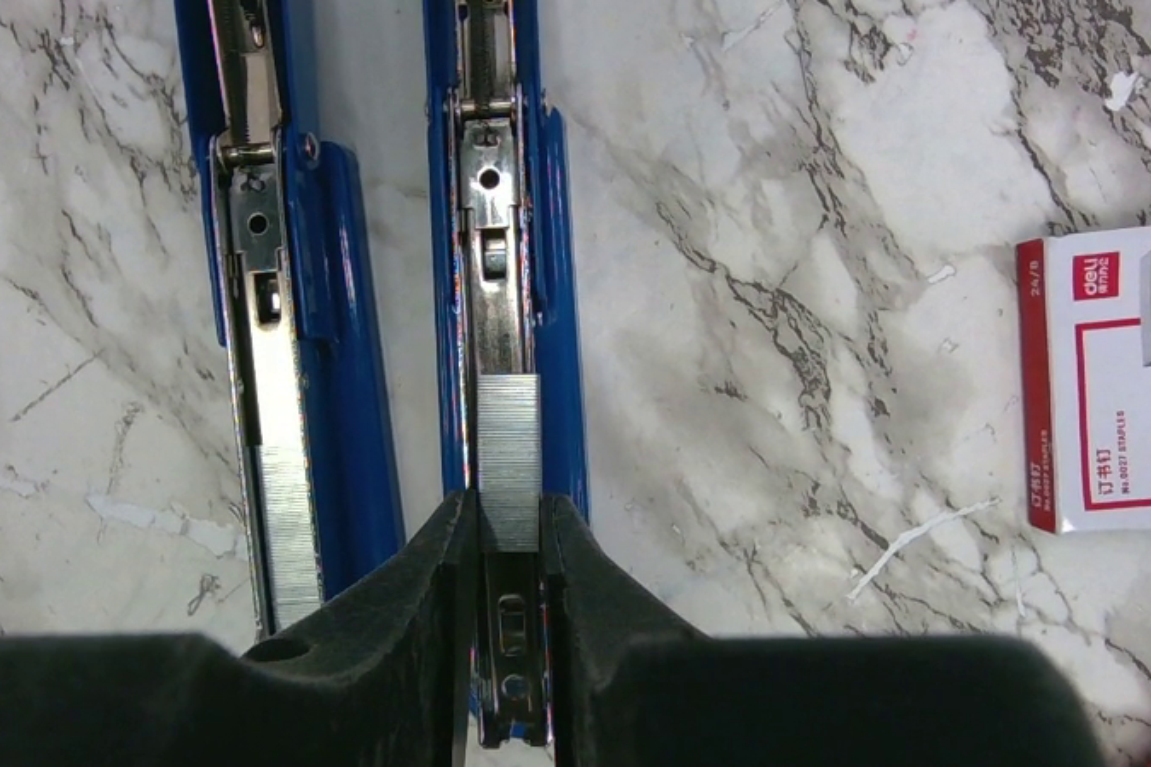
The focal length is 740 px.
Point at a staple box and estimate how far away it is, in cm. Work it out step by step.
Position in the image: (1126, 384)
Opposite edges: (1121, 230), (1134, 529)
Span in pixels = √((1134 - 1121)² + (529 - 230)²) = 299 px
Actual span ≈ 6.7 cm
Distance = focal length × actual span / span in pixels = 740 × 6.7 / 299 = 16.6 cm
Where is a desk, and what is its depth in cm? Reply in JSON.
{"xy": [836, 205], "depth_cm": 17.5}
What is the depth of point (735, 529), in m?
0.183
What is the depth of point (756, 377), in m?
0.179
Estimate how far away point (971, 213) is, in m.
0.173
